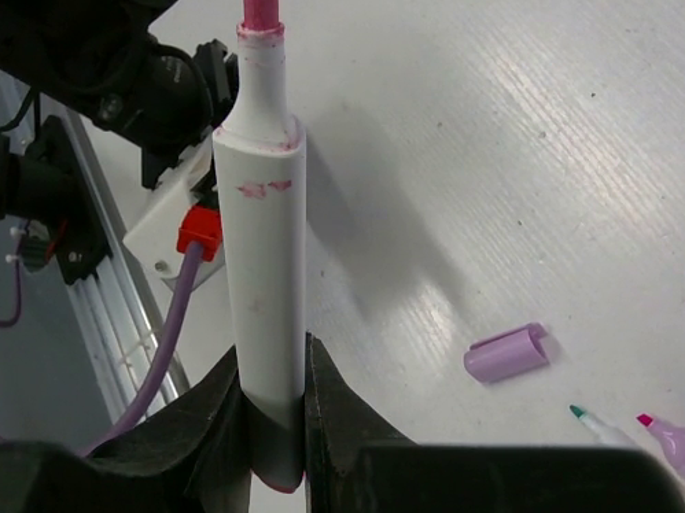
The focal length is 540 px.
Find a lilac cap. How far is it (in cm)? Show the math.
Position in the image: (504, 353)
Endpoints: (467, 371), (542, 342)
Size in the image = √((542 - 467)² + (371 - 342)²) = 80 px
Actual size ≈ 4.2 cm
Distance from the camera = focal length × actual size / size in the image = 540 × 4.2 / 80 = 28.4 cm
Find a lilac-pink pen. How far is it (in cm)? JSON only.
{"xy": [680, 445], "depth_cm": 25.1}
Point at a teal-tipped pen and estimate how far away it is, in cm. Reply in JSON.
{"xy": [592, 423], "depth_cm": 27.5}
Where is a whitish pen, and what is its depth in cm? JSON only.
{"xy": [261, 244], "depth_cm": 8.0}
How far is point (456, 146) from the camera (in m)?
0.334
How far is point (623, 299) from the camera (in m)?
0.274
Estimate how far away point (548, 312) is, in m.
0.294
